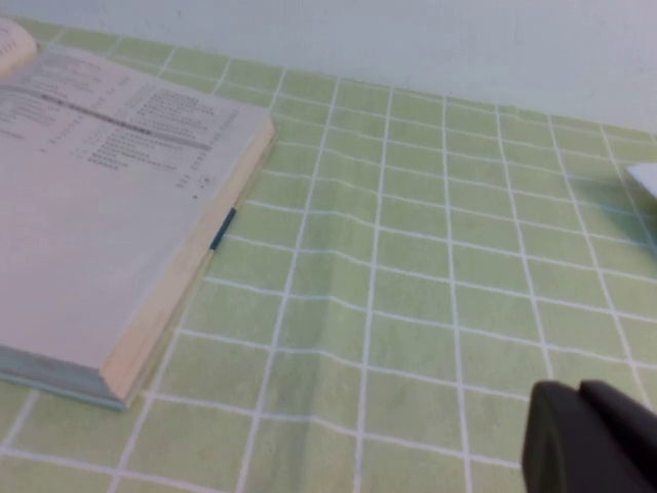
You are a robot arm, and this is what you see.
Q: At what distance from the camera does the spot at (148, 136) appear?
A: Around 0.414 m.
Q: At what distance from the camera does the spot at (557, 400) appear?
A: Around 0.106 m.
Q: At what distance from the camera does the spot at (413, 44) appear?
A: Around 0.549 m.
Q: At what distance from the camera does the spot at (62, 477) appear?
A: Around 0.252 m.
Q: At what distance from the camera does the spot at (412, 373) appear?
A: Around 0.322 m.
Q: At what distance from the camera does the spot at (83, 333) appear?
A: Around 0.280 m.
Q: Between the spot at (538, 31) and the spot at (413, 44), what's the distance?
A: Around 0.105 m.
